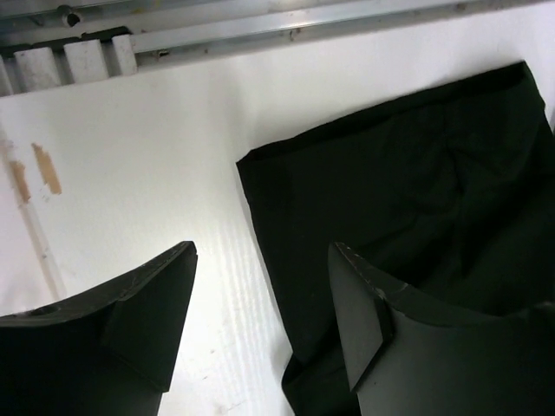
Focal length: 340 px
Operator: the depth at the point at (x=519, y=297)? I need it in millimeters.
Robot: 250 millimeters
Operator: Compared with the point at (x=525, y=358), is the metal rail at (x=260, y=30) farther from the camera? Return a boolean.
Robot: True
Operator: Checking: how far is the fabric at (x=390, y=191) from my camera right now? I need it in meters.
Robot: 0.229 meters
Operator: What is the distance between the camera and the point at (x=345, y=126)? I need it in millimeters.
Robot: 220 millimeters
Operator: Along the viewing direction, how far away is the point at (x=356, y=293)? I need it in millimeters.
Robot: 102 millimeters
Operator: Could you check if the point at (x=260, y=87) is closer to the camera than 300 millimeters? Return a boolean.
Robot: True
